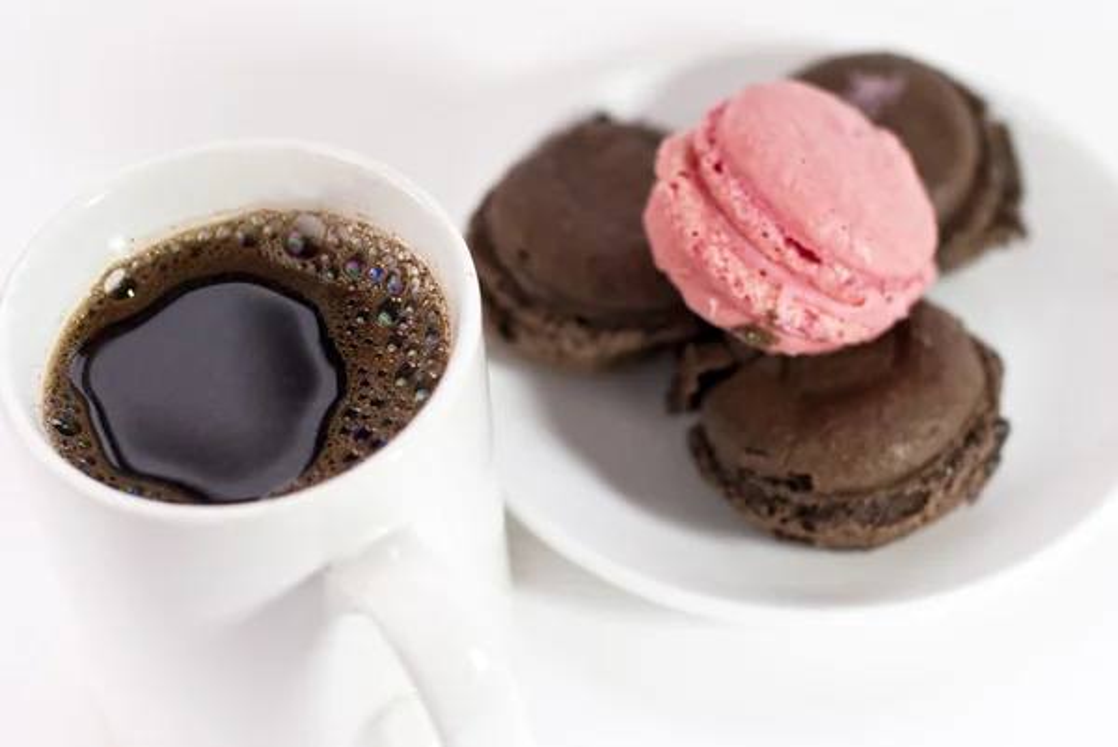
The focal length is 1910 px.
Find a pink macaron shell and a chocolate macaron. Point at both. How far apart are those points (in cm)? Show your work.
Pink macaron shell: at (746, 269), depth ≈ 31.2 cm
Chocolate macaron: at (848, 429), depth ≈ 31.1 cm
Gap across the image ≈ 3.1 cm
Depth gap = 31.2 - 31.1 = 0.1 cm
Straight-line distance = √(gap across the image² + depth gap²) = √(3.1² + 0.1²) = 3.1 cm
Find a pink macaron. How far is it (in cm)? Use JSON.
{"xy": [790, 222], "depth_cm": 31.0}
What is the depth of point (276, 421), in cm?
25.2
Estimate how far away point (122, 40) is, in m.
0.397
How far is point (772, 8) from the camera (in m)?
0.411
